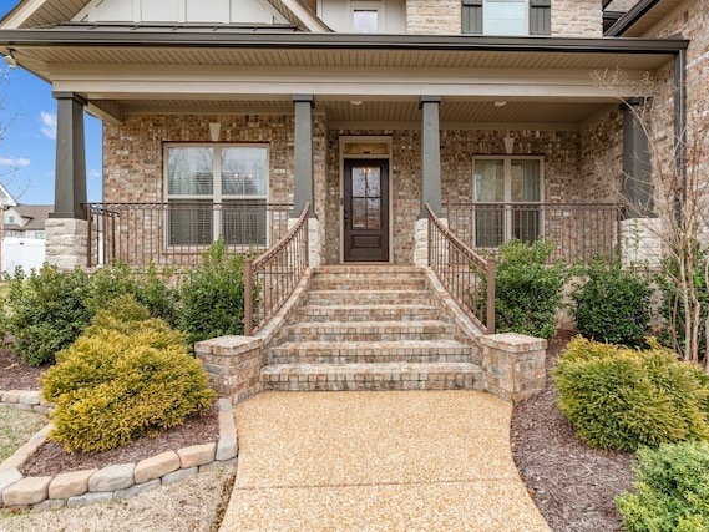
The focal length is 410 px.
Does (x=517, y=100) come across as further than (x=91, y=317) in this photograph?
Yes

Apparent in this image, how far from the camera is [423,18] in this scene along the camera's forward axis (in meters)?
7.60

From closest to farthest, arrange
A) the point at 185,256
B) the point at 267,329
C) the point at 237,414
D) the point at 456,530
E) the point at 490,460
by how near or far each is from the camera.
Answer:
the point at 456,530, the point at 490,460, the point at 237,414, the point at 267,329, the point at 185,256

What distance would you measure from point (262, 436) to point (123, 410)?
0.92 m

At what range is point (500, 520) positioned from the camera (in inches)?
78.8

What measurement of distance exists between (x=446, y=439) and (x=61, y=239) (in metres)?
6.34

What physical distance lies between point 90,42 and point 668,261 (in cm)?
798

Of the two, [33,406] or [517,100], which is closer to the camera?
[33,406]

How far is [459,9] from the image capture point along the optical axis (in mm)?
7629

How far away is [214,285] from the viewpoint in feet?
14.9

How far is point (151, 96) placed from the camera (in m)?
6.61

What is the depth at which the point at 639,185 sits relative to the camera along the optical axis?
249 inches

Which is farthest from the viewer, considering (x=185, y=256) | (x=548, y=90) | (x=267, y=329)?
(x=185, y=256)

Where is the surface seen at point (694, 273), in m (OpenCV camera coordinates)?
(3.30, 0.07, 3.84)

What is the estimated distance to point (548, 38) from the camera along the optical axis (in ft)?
19.0

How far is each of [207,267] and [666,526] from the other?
4.46 meters

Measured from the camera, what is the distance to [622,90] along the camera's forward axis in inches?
249

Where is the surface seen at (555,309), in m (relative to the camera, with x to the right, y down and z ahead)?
(2.40, 0.52, 4.79)

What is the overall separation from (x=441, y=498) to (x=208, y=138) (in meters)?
7.65

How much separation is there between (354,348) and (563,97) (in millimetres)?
5451

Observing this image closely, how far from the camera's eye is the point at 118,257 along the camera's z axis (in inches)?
300

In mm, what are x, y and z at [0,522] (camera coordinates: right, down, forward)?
(-1833, 1332, 2187)

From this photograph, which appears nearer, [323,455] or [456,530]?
[456,530]
